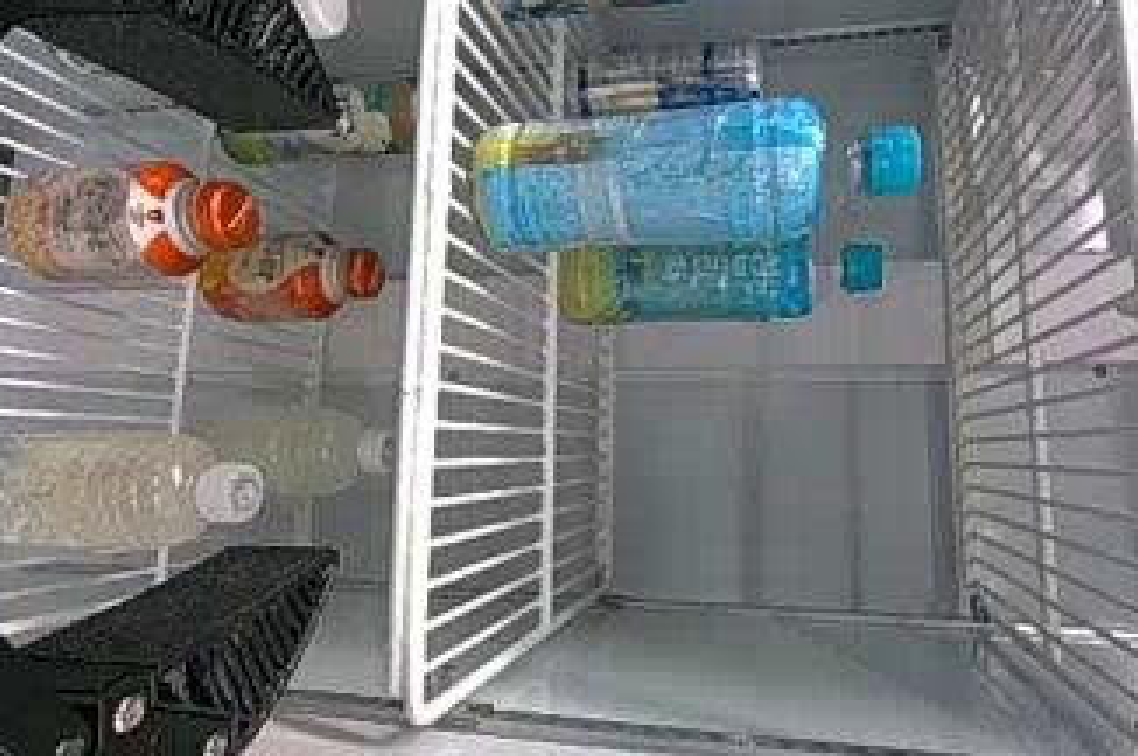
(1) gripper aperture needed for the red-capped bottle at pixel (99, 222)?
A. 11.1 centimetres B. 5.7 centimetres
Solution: B
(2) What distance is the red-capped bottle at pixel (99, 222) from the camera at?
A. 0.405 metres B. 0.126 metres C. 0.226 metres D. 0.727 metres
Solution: A
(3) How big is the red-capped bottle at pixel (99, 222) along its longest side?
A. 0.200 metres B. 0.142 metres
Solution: B
